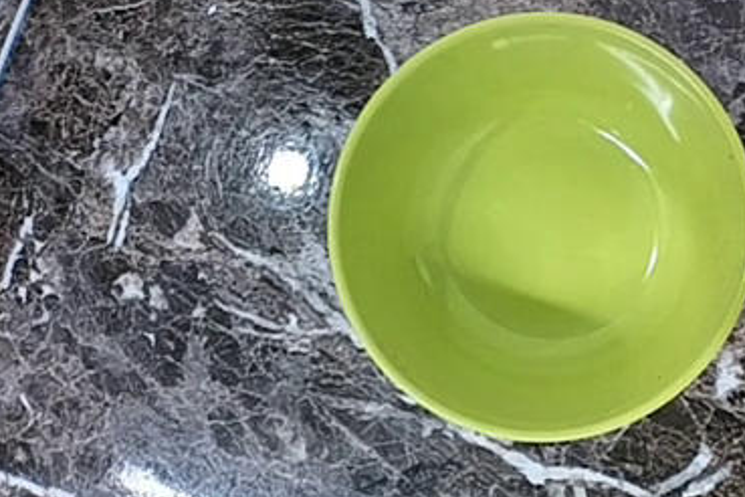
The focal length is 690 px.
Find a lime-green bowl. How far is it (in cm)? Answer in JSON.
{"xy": [542, 219], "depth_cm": 21.4}
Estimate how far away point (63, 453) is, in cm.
25.0
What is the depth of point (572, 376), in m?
0.194
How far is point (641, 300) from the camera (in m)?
0.204
